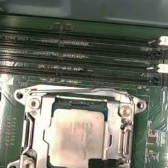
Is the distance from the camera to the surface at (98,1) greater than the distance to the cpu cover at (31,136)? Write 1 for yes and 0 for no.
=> 0
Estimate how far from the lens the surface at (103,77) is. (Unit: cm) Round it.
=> About 21 cm
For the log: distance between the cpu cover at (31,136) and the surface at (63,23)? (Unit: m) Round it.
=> About 0.09 m
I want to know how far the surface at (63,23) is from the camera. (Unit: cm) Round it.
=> About 21 cm
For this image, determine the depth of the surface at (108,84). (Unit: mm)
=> About 214 mm
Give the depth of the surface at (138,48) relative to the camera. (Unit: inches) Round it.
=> About 8 in
